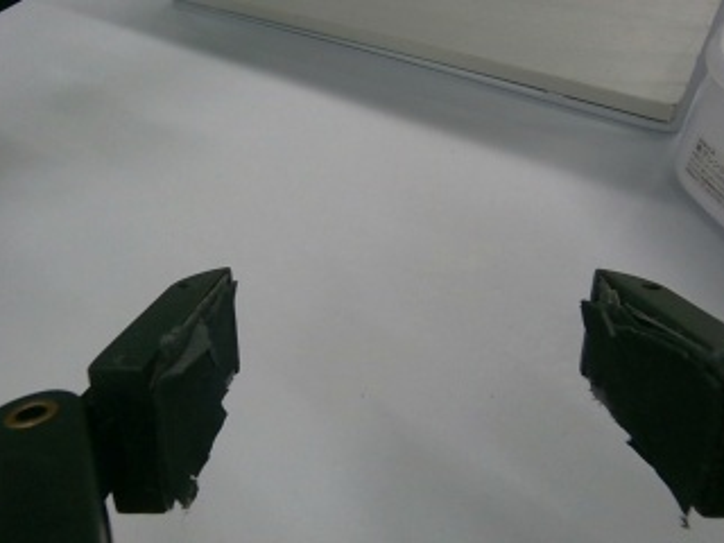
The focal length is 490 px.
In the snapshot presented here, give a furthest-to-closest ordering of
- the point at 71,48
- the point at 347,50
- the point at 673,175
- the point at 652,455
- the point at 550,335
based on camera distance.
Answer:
the point at 71,48 > the point at 347,50 > the point at 673,175 > the point at 550,335 > the point at 652,455

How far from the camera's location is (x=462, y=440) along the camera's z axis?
0.168m

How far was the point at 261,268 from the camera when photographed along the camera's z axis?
228 millimetres

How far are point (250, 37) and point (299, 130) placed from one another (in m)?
0.121

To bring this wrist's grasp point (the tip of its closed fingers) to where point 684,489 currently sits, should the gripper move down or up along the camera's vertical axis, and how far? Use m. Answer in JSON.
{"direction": "down", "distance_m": 0.026}

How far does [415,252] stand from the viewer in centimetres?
21.7

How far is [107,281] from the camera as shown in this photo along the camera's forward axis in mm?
240

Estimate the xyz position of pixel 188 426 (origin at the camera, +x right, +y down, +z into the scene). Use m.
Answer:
(-0.026, 0.023, 0.073)

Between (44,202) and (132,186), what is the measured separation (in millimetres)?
54

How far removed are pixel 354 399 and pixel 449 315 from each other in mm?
50

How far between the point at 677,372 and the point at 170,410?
0.073 meters

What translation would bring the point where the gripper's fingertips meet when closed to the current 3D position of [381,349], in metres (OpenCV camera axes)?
(-0.003, 0.024, 0.081)

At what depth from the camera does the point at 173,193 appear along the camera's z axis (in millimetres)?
270

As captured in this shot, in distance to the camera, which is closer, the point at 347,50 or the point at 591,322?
the point at 591,322

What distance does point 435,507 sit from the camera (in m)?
0.157

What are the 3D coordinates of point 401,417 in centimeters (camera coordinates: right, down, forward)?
(1.4, 5.2, 17.6)

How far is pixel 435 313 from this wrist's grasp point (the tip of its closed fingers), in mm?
89

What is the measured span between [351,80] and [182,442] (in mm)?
270

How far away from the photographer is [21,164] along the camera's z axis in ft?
1.013

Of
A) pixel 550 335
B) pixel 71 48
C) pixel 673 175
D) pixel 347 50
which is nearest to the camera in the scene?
pixel 550 335

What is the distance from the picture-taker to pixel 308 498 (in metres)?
0.166

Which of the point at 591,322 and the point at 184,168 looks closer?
the point at 591,322

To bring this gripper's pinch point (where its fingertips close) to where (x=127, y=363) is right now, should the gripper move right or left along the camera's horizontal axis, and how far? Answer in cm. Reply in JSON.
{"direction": "left", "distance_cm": 4.1}

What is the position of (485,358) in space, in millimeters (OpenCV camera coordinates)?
(46, 33, 183)

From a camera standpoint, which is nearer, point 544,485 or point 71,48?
point 544,485

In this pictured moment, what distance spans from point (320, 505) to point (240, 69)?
0.279m

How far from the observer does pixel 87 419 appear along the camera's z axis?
6.3cm
